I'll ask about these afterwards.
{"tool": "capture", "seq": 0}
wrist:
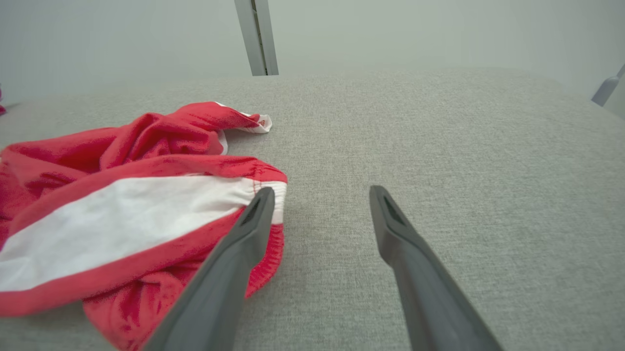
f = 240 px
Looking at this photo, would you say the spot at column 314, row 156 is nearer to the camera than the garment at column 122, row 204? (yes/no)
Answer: no
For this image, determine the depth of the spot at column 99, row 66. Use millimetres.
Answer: 671 millimetres
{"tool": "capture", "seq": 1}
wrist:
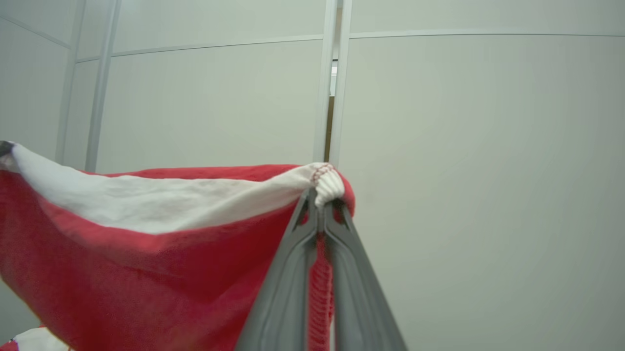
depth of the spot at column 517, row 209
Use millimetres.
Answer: 630 millimetres
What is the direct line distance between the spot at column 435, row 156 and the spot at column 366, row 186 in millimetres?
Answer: 209 millimetres
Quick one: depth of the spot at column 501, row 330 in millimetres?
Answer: 639 millimetres
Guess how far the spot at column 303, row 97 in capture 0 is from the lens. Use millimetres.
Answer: 297 millimetres
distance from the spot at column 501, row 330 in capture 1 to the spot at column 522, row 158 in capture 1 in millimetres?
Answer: 475 millimetres
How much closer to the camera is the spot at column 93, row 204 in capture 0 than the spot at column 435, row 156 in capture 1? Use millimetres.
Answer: 560 millimetres
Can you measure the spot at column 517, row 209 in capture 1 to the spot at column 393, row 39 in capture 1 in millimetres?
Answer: 594 millimetres
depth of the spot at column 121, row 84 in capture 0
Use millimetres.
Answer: 705 millimetres
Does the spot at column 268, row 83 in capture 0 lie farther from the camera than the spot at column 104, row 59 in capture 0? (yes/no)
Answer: no
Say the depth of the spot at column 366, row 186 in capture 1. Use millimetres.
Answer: 722 millimetres
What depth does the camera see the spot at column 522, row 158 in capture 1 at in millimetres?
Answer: 624 millimetres
